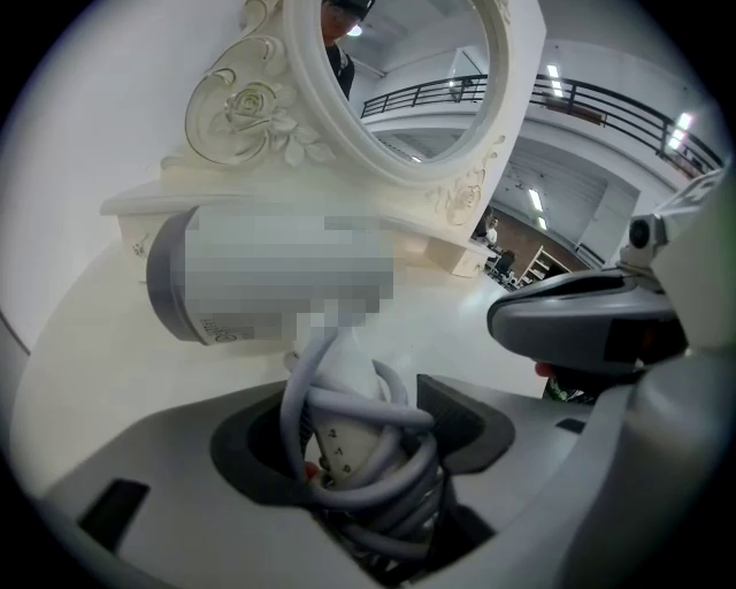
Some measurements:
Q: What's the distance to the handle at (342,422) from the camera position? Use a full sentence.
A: In camera coordinates, the handle at (342,422) has a depth of 0.059 metres.
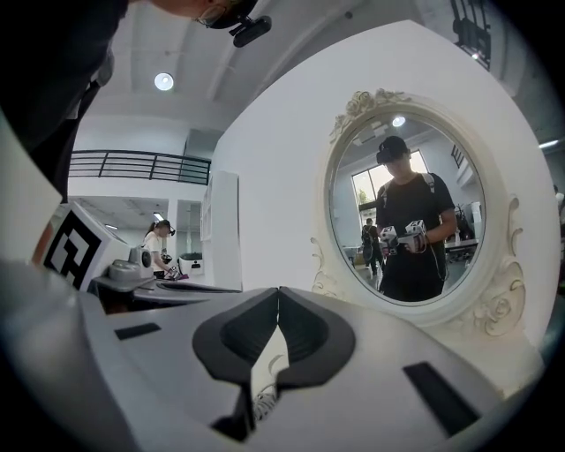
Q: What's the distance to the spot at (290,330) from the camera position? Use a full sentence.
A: In camera coordinates, the spot at (290,330) has a depth of 0.084 metres.
